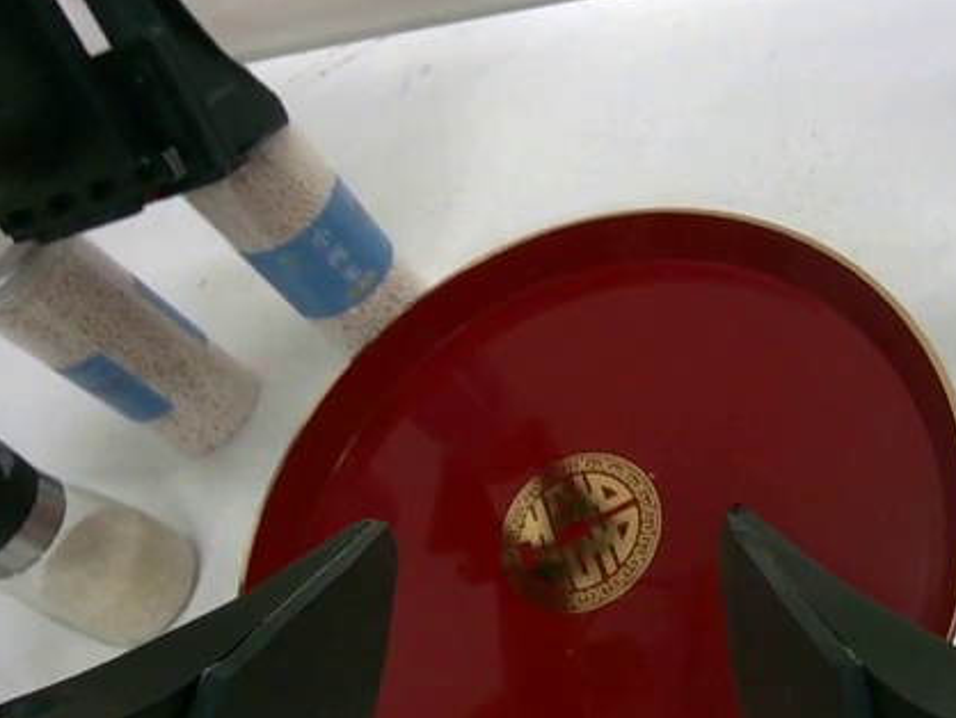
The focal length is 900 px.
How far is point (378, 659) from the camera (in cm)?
13.8
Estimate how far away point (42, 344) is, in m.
0.405
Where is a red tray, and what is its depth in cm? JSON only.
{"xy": [559, 424], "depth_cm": 39.9}
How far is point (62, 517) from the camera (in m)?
0.381
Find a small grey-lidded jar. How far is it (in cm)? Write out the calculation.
Pixel: (60, 298)
Opposite edges: (65, 376), (132, 275)
Size in pixels = sqrt((132 - 65)^2 + (376 - 275)^2) = 121 px
Actual size: about 5.7 cm
Distance = focal length * actual size / size in pixels = 900 * 5.7 / 121 = 42.4 cm
